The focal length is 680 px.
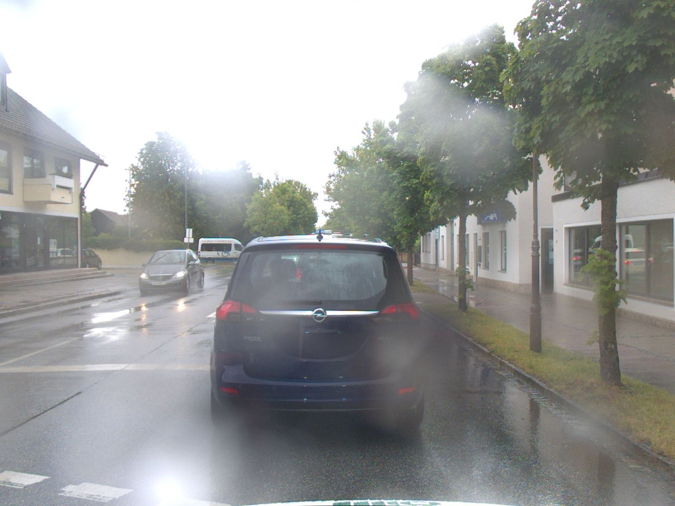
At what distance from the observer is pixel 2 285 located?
86.5ft

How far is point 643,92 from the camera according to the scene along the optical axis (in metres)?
5.99

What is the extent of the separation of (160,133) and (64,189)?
79.9 feet

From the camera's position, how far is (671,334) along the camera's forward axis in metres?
11.9

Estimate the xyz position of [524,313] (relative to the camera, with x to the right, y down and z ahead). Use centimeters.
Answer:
(456, 142, 1653)

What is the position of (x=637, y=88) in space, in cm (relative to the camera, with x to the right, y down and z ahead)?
(267, -140, 601)

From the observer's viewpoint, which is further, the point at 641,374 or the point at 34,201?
the point at 34,201

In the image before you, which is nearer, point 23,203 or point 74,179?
point 23,203

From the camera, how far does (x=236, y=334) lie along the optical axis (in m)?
5.18

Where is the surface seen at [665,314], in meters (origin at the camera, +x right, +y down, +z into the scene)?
(6.40, 1.15, 13.17)

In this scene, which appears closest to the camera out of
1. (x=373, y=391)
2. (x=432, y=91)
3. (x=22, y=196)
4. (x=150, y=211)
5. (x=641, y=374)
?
(x=373, y=391)

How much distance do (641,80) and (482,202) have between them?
10.1 metres

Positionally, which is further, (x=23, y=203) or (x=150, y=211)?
(x=150, y=211)

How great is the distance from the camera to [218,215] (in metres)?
57.9

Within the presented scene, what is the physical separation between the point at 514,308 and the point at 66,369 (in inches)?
495

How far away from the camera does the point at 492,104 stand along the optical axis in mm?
14709

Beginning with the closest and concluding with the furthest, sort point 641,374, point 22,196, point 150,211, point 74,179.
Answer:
point 641,374 → point 22,196 → point 74,179 → point 150,211

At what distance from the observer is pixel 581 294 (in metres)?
18.0

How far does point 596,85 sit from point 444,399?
3.26 metres

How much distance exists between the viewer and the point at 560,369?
8.13 metres

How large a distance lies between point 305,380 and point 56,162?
33.6 meters

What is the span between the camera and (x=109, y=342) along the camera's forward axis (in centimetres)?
1143

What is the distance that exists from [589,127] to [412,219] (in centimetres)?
2127
